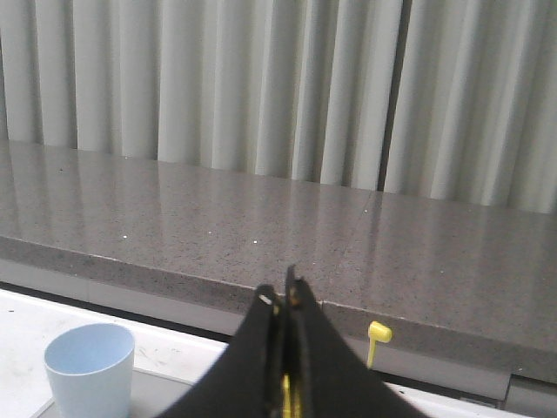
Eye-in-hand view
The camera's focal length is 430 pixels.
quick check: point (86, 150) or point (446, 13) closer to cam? point (446, 13)
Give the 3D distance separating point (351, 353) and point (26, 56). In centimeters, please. about 160.6 cm
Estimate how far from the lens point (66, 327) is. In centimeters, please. about 62.0 cm
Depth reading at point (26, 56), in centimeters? about 138.0 cm
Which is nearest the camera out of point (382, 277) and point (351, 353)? point (351, 353)
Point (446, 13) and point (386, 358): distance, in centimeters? about 83.2 cm
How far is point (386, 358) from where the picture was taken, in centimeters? about 54.9 cm
